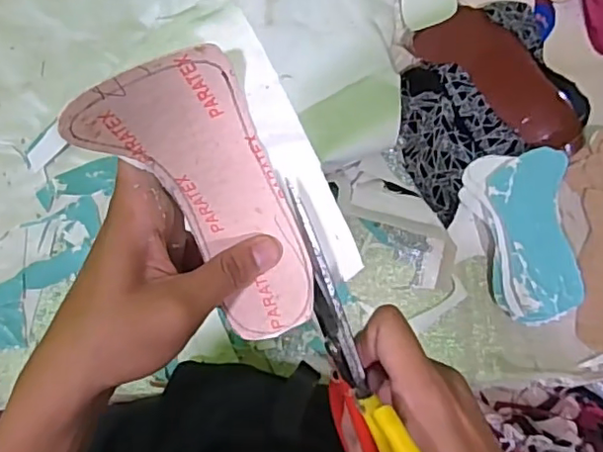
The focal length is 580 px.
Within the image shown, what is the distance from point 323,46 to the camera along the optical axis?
25.80 inches

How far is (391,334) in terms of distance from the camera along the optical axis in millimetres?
304

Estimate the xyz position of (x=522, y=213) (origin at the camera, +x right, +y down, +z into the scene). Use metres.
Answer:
(0.227, -0.015, 0.655)

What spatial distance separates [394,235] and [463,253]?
0.265 ft

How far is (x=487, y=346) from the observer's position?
0.686 meters

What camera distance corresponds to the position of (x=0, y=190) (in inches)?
24.40

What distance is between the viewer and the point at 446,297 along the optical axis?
0.674 meters

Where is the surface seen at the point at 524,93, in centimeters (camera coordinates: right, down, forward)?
(23.4, -14.4, 66.1)

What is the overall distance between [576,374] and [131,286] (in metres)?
0.579

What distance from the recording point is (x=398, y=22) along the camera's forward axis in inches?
26.33

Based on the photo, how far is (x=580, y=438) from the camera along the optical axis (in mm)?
1465

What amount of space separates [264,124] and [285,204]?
1.63 inches

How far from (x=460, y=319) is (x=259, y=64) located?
0.499 meters

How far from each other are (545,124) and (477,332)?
237 millimetres

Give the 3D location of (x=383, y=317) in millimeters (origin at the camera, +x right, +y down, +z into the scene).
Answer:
(40, 46, 310)

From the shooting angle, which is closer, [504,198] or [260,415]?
[260,415]

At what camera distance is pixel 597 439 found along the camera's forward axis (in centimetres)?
146.5

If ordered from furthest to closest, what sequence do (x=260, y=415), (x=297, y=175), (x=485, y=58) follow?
(x=485, y=58)
(x=260, y=415)
(x=297, y=175)

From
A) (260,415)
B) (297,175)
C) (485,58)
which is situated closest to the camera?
(297,175)

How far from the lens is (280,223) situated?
289mm

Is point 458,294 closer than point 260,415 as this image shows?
No

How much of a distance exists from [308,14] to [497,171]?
0.266 meters
